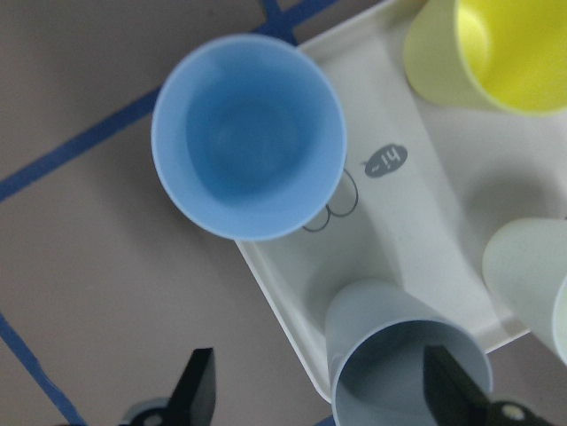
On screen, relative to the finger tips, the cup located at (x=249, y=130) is higher.
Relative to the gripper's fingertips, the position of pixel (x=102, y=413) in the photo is lower.
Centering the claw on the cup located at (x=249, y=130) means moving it 34mm to the left and 96mm up.
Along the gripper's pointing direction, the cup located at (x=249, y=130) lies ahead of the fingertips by 86mm.
